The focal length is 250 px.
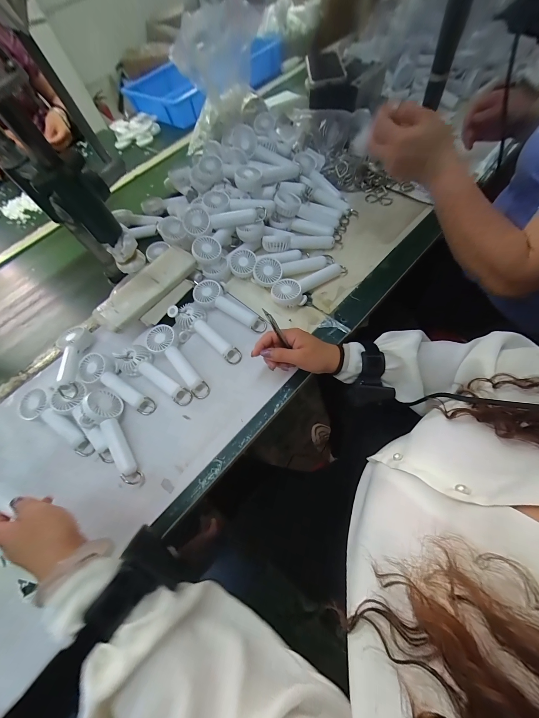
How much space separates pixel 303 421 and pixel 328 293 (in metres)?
0.702

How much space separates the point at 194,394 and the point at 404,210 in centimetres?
59.5

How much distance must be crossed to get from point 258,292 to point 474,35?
931mm

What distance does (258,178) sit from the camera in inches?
20.77

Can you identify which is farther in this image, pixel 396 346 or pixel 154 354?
pixel 154 354

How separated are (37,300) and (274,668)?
2.615 feet

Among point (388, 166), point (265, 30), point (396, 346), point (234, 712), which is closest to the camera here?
point (234, 712)

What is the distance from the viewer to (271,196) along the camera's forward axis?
561 millimetres

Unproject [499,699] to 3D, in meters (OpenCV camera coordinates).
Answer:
(0.086, 0.128, 0.095)

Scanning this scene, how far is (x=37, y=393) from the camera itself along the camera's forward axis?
1.457 ft

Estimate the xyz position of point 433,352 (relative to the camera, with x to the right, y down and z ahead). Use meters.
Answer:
(0.238, -0.009, 0.370)

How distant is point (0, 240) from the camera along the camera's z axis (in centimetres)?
78.0

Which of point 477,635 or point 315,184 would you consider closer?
point 477,635

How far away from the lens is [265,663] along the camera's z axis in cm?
24.5

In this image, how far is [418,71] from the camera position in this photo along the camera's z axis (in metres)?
0.723

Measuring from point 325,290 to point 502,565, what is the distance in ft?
1.431

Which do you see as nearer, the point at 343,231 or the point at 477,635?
the point at 477,635

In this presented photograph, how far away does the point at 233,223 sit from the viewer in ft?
1.691

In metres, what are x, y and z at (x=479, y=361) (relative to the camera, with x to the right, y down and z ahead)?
(0.280, 0.003, 0.338)

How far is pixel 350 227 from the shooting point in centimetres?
55.9

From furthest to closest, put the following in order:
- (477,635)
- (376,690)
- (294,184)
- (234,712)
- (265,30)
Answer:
(265,30) > (294,184) > (234,712) > (376,690) > (477,635)

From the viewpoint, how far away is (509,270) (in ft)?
1.225

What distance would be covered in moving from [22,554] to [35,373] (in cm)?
36.3
